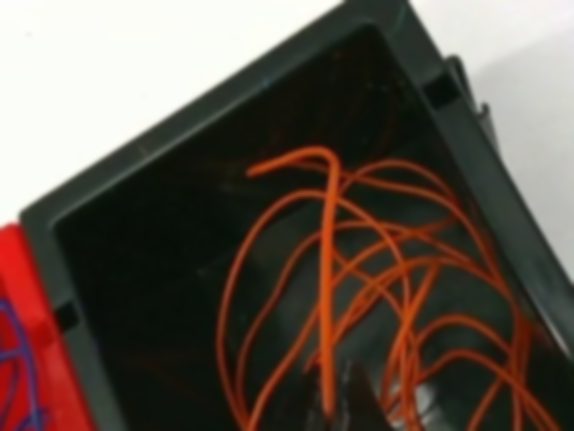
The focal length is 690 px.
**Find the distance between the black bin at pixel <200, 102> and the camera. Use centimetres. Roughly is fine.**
18 centimeters

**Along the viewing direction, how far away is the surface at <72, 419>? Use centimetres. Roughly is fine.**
18 centimeters

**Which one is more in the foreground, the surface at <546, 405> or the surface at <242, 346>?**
The surface at <546, 405>

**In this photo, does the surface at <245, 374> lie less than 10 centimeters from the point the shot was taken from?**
No

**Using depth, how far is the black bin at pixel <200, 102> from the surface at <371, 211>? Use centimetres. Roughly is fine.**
8 centimeters

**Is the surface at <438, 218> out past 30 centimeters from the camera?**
No

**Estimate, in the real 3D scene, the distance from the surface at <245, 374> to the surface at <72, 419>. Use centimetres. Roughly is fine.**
7 centimeters

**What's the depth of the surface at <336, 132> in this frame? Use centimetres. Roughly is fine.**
21 centimeters

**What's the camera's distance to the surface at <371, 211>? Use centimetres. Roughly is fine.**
24 centimeters

